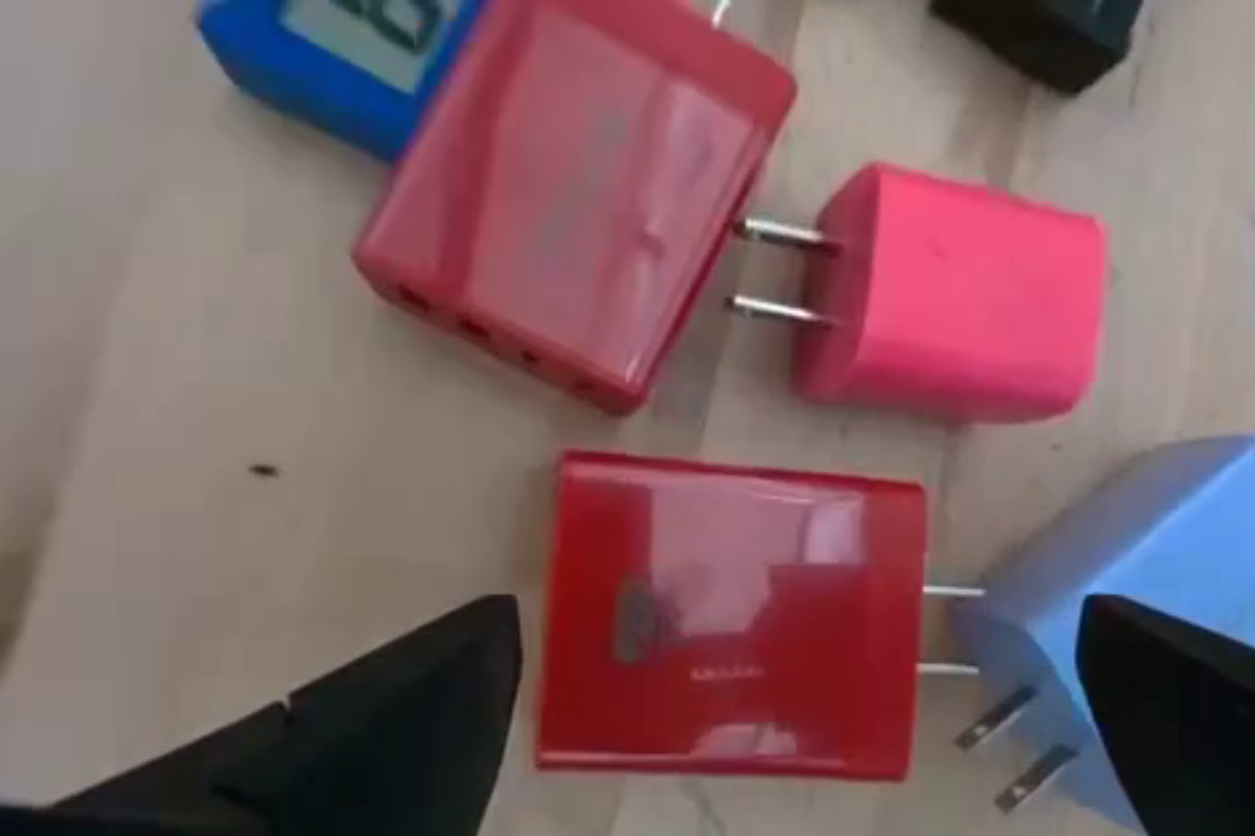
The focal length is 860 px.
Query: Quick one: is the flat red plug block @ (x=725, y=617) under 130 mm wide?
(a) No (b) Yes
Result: b
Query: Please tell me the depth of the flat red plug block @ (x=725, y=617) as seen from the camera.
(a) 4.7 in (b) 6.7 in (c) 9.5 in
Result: a
